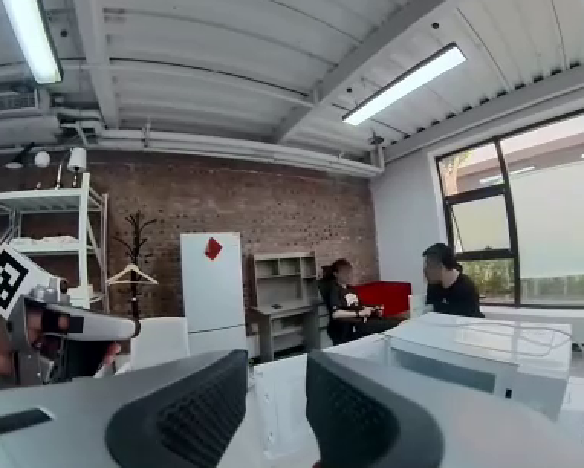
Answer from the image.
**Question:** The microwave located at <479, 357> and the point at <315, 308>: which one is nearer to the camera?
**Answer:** the microwave located at <479, 357>

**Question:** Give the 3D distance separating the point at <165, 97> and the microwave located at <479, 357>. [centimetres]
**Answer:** ~286.8 cm

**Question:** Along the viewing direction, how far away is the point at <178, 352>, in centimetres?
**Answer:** ~157.4 cm

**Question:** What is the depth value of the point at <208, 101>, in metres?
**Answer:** ~2.199 m

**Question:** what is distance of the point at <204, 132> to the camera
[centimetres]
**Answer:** ~278.3 cm

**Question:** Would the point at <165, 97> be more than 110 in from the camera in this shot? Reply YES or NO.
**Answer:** NO

